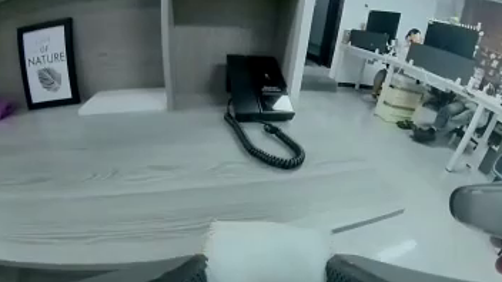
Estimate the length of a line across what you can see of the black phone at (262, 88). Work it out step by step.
Actual size: about 12.3 cm
Endpoints: (227, 88), (285, 88)
Apparent size = 285 - 227 = 58 px
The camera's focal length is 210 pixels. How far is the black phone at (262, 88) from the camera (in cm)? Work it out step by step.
Depth = focal length * actual size / apparent size = 210 * 12.3 / 58 = 44.5 cm
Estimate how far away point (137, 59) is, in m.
0.449
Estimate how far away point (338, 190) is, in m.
0.272
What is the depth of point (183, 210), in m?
0.218
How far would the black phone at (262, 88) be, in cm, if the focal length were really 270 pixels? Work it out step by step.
Depth = focal length * actual size / apparent size = 270 * 12.3 / 58 = 57.3 cm
